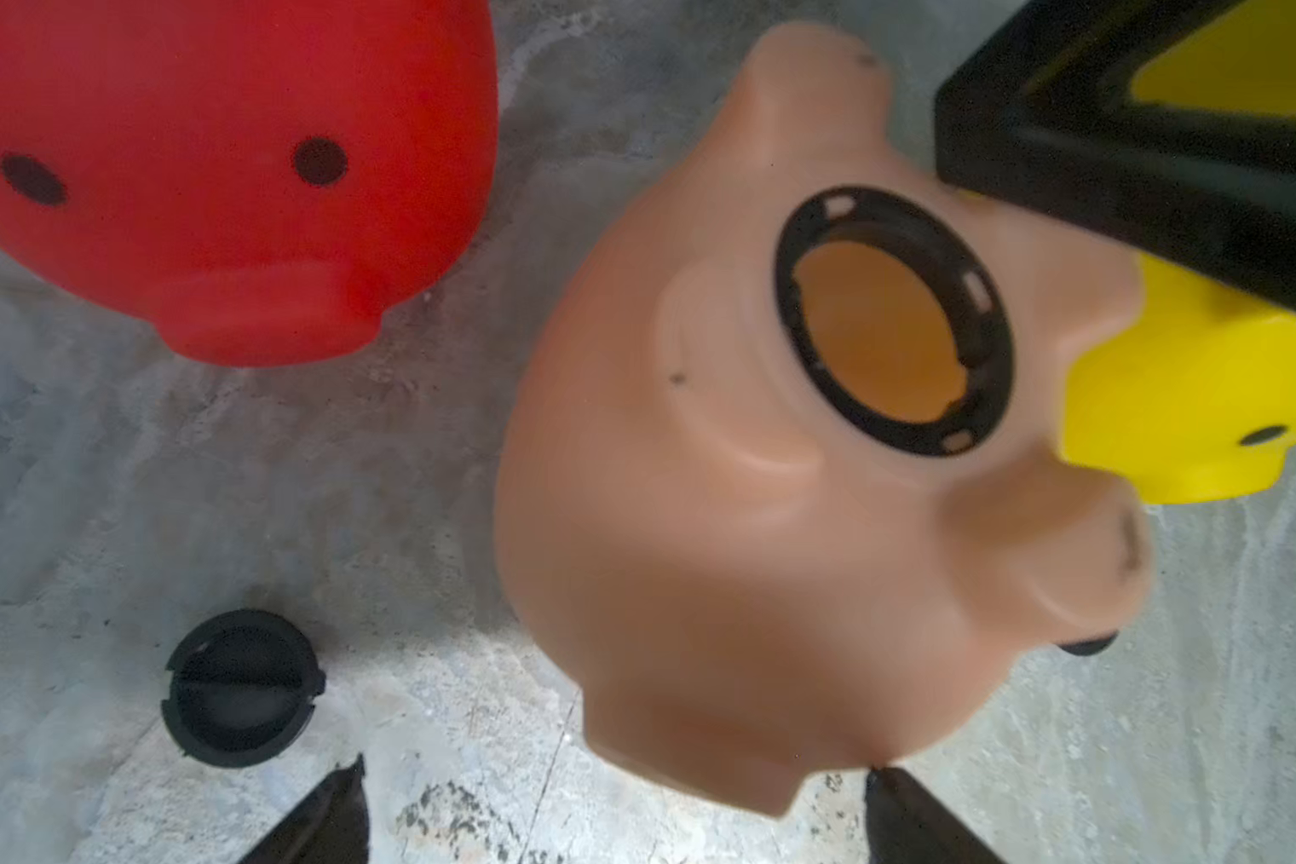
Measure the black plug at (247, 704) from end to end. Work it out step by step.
Physical span ≈ 3.6 cm
Endpoints: (209, 620), (271, 756)
Span in pixels = √((271 - 209)² + (756 - 620)²) = 149 px
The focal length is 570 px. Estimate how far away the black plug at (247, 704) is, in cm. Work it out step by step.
Distance from the camera = focal length × physical span / span in pixels = 570 × 3.6 / 149 = 13.8 cm
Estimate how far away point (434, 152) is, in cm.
9.7
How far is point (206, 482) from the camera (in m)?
0.15
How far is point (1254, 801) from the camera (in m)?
0.21
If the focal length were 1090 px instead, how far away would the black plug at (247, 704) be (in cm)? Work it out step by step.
Distance from the camera = focal length × physical span / span in pixels = 1090 × 3.6 / 149 = 26.3 cm
